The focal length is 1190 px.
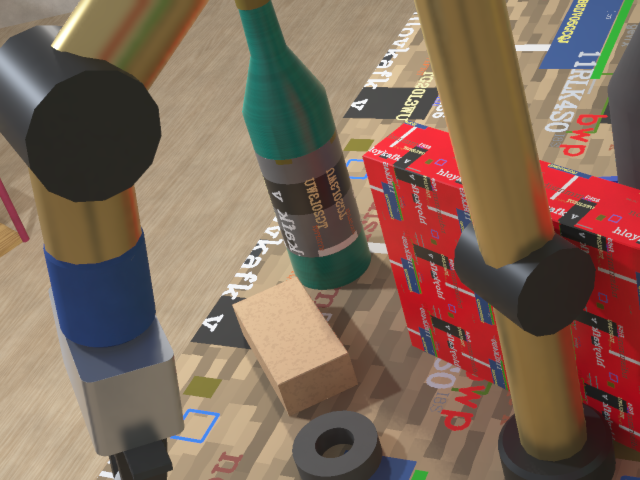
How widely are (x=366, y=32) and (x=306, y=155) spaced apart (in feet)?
6.269

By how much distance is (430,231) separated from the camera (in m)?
0.912

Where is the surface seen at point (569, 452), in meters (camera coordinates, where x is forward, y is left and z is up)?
(0.848, -0.177, -0.151)

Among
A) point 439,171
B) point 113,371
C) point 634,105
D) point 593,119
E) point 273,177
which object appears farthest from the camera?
point 593,119

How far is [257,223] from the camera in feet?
7.745

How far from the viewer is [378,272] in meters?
1.128

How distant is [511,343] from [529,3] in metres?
0.786

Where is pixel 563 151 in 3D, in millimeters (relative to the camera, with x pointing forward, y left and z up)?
(1212, -247, 90)

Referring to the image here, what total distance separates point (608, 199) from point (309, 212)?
1.110ft

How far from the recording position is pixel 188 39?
310.7 cm

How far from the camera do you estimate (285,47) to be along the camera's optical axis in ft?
3.319

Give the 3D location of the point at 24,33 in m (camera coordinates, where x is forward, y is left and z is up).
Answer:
(0.559, 0.138, 0.097)

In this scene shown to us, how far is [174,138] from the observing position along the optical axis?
8.894 feet

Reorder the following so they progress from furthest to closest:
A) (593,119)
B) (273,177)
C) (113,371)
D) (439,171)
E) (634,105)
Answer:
(593,119), (273,177), (439,171), (634,105), (113,371)

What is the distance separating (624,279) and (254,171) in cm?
177.6

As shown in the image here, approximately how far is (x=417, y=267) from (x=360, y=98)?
47.9 centimetres

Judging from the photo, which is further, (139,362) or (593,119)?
(593,119)

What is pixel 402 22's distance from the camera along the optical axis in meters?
2.892

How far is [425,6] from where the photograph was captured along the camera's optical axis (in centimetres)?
64.5

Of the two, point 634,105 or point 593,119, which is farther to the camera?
point 593,119

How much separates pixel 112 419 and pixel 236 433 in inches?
16.12

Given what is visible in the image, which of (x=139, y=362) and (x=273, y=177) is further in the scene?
(x=273, y=177)

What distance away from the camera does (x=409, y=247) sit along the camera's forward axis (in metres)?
0.946
